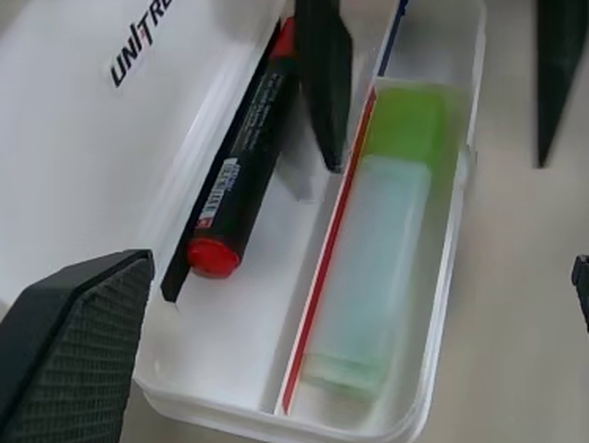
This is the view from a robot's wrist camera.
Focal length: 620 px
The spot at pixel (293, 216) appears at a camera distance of 20.8 cm.
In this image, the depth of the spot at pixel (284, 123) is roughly 22.7 cm.
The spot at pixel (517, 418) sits 16.3 cm from the camera.
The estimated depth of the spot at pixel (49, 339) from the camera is 7.0 cm.
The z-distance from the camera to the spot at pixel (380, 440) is 15.2 cm.
